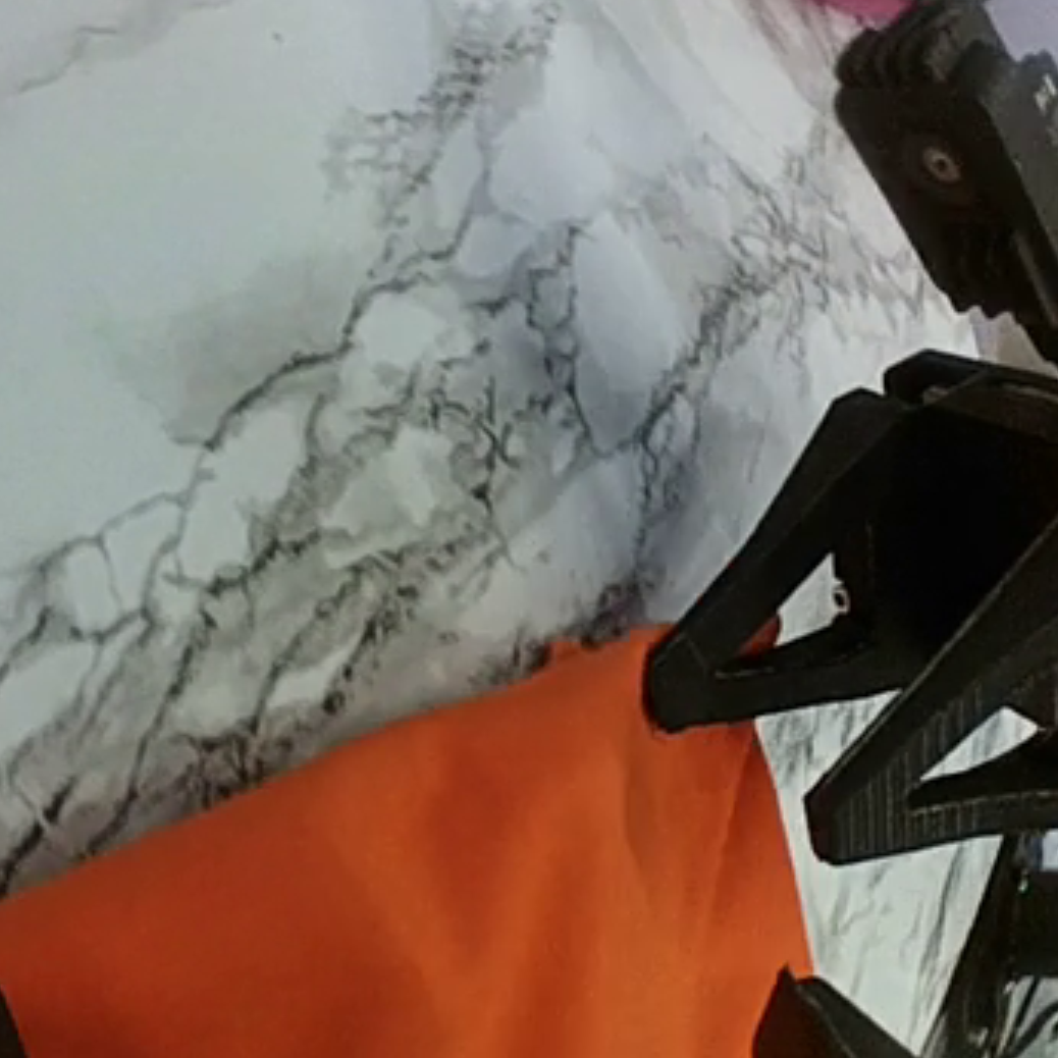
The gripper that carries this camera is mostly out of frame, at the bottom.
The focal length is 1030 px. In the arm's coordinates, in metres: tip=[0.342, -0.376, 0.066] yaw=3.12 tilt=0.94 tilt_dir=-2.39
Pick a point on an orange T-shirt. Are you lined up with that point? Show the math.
Orange T-shirt: at (444, 976)
Where the gripper would land if lowered straight down: (174, 975)
Offset right in the picture: about 0.043 m
Offset up in the picture: about -0.007 m
Picture right, in the arm's axes = (cos(yaw), sin(yaw)) = (cos(3.12), sin(3.12)) = (-1.000, 0.022)
Picture up, in the arm's axes = (-sin(yaw), cos(yaw)) = (-0.022, -1.000)
Move = offset right * picture right + offset up * picture up = 0.043 * (-1.000, 0.022) + (-0.007) * (-0.022, -1.000) = (-0.043, 0.008) m
Target = tip + move = (0.342, -0.376) + (-0.043, 0.008) = (0.299, -0.368) m
Distance to move = sqrt((-0.043)^2 + 0.008^2) = 0.044 m
Lined up (within 0.02 m)? 0.044 >= 0.02, so no
